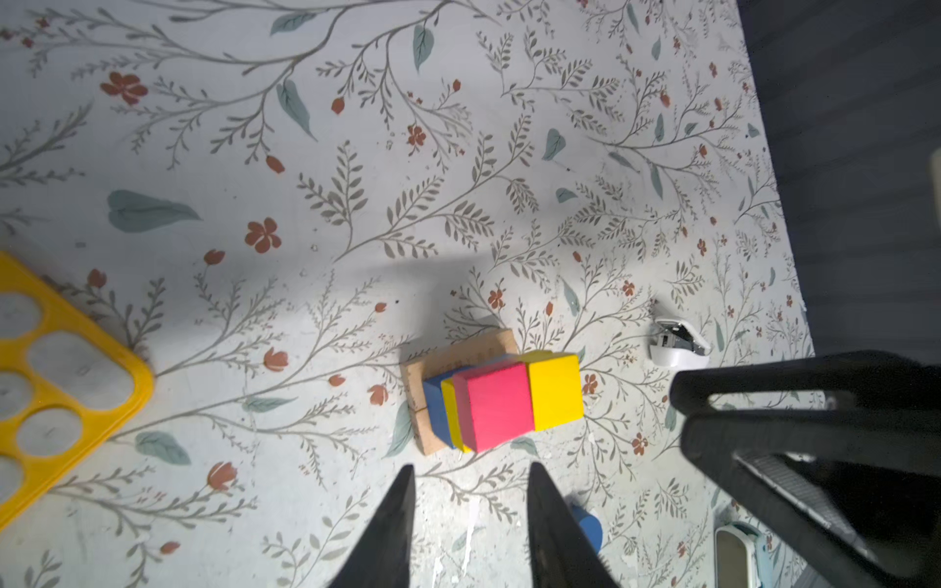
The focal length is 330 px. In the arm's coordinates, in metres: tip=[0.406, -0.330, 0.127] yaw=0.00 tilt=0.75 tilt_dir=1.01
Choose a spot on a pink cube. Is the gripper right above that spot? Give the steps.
Pink cube: at (494, 407)
Where the gripper would land: (383, 416)
Gap right in the picture ≈ 0.029 m
Gap up in the picture ≈ 0.012 m
Picture right, in the arm's axes = (cos(yaw), sin(yaw)) = (cos(0.00), sin(0.00)) = (1.000, 0.000)
Picture up, in the arm's axes = (-sin(yaw), cos(yaw)) = (0.000, 1.000)
Move = gap right * picture right + gap up * picture up = 0.029 * (1.000, 0.000) + 0.012 * (0.000, 1.000) = (0.029, 0.012) m
Target = tip + move = (0.406, -0.330) + (0.029, 0.012) = (0.435, -0.318) m
Length of the move = sqrt(0.029^2 + 0.012^2) = 0.031 m
Lined up (within 0.02 m)? 0.031 >= 0.02, so no
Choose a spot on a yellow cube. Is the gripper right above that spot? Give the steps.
Yellow cube: at (555, 392)
Where the gripper would land: (383, 416)
Gap right in the picture ≈ 0.063 m
Gap up in the picture ≈ 0.016 m
Picture right, in the arm's axes = (cos(yaw), sin(yaw)) = (cos(0.00), sin(0.00)) = (1.000, 0.000)
Picture up, in the arm's axes = (-sin(yaw), cos(yaw)) = (0.000, 1.000)
Move = gap right * picture right + gap up * picture up = 0.063 * (1.000, 0.000) + 0.016 * (0.000, 1.000) = (0.063, 0.016) m
Target = tip + move = (0.406, -0.330) + (0.063, 0.016) = (0.469, -0.314) m
Length of the move = sqrt(0.063^2 + 0.016^2) = 0.065 m
Lined up (within 0.02 m)? 0.065 >= 0.02, so no
